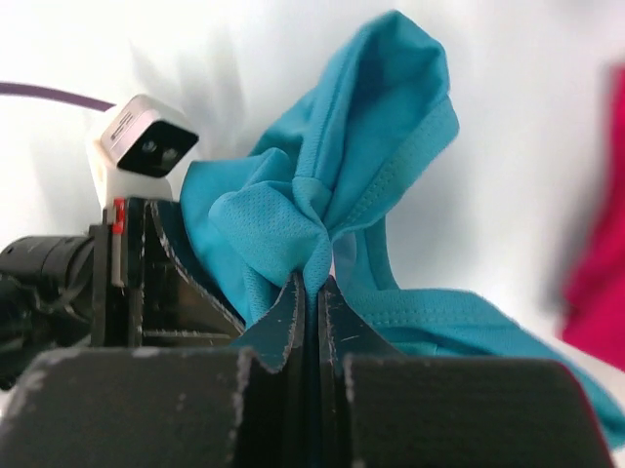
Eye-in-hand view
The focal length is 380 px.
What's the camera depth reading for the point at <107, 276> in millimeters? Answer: 216 millimetres
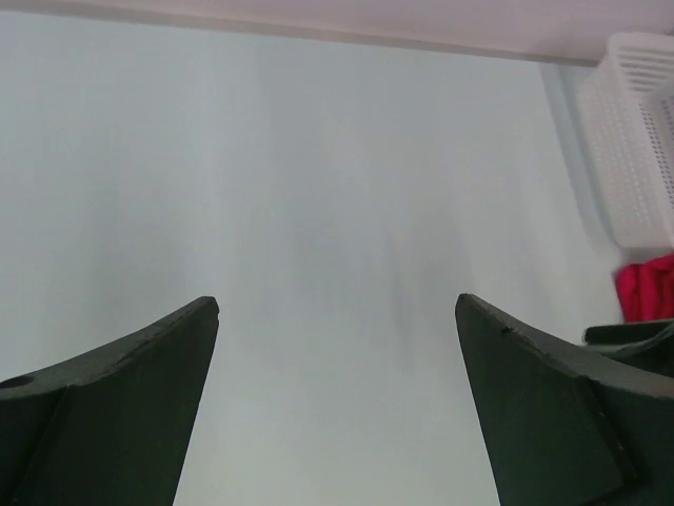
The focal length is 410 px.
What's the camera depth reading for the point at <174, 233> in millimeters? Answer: 455 millimetres
